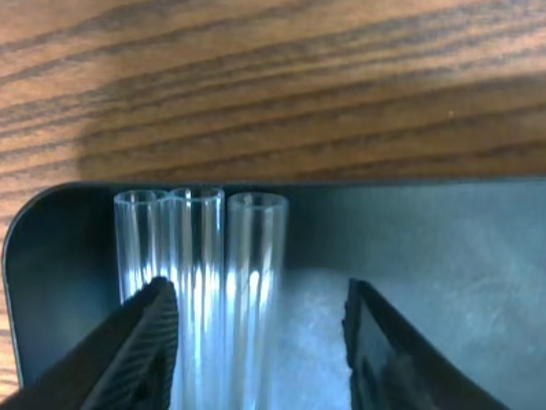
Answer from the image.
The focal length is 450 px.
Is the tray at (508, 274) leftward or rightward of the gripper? Right
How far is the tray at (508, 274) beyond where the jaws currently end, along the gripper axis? Roughly 1.3 in
